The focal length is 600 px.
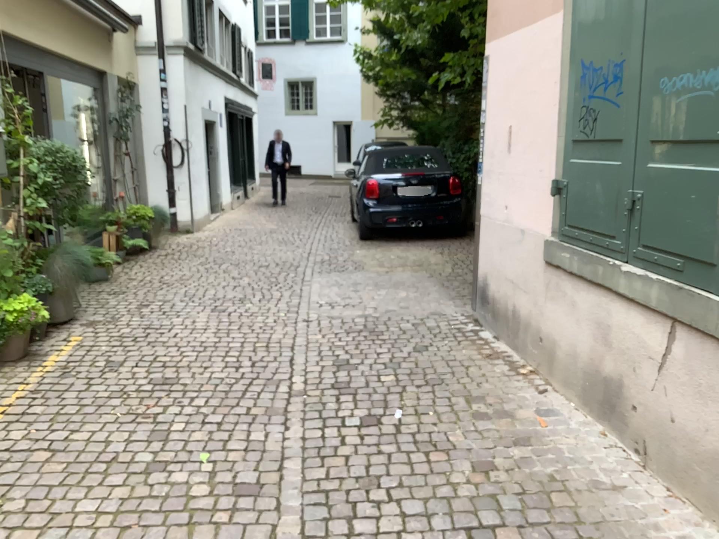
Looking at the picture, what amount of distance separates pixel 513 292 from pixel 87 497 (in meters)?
2.91

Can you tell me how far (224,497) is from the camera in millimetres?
2578

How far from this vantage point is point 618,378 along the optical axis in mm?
2934

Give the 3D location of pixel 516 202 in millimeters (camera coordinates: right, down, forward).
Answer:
(1110, -460, 4105)

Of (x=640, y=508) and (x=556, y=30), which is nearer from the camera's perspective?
(x=640, y=508)

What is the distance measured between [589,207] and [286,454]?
199cm

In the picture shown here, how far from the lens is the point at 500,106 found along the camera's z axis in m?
4.34

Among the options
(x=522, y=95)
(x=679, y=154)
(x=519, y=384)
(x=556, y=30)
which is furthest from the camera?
(x=522, y=95)

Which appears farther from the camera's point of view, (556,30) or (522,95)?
(522,95)

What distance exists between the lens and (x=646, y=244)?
269 cm

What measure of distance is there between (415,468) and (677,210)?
1589 mm

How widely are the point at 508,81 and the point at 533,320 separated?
1.66 meters

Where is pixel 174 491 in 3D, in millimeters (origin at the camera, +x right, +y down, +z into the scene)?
(-777, 960, 2617)

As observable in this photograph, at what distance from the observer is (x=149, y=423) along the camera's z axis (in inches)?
128

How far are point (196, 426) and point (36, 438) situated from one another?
0.78 metres

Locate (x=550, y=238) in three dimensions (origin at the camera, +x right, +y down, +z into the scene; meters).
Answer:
(1.18, -0.19, 3.62)

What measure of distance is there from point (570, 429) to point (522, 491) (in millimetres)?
675

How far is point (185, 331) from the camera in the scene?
478 centimetres

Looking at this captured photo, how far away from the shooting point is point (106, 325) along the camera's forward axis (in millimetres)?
4887

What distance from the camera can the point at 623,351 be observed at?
2875mm

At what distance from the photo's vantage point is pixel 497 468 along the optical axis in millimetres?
2771

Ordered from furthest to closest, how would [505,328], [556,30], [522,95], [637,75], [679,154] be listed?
[505,328] → [522,95] → [556,30] → [637,75] → [679,154]

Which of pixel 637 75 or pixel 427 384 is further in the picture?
pixel 427 384
